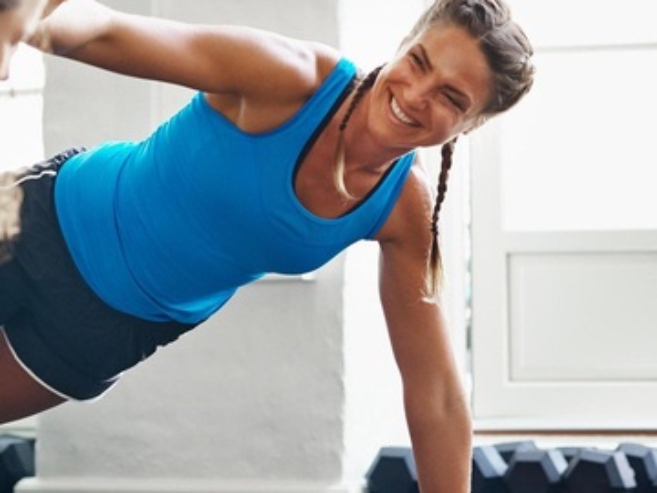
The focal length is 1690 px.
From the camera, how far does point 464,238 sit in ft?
15.7

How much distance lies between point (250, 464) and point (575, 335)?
0.98m

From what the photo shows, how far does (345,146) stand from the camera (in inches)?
94.6

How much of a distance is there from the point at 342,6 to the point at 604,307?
1.12 meters

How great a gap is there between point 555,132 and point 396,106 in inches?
99.5

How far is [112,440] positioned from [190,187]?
2.11m

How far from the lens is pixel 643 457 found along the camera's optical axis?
407 cm

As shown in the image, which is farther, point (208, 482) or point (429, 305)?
point (208, 482)

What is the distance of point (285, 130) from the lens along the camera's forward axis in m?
2.41

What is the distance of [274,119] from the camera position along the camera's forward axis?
241 centimetres

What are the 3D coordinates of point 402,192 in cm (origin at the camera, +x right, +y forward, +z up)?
(11, 252, 8)

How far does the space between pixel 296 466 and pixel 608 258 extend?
1060 mm

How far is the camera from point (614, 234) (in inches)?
183

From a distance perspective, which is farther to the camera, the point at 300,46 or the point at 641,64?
the point at 641,64

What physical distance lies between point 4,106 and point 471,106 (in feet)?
9.70

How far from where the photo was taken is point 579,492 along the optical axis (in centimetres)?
404

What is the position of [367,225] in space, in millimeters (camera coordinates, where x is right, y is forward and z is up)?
(58, 2501, 31)

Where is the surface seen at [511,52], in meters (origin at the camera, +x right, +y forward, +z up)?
(0.25, 2.34, 0.27)

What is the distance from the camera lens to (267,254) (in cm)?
248

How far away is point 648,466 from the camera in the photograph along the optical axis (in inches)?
159

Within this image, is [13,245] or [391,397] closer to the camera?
[13,245]
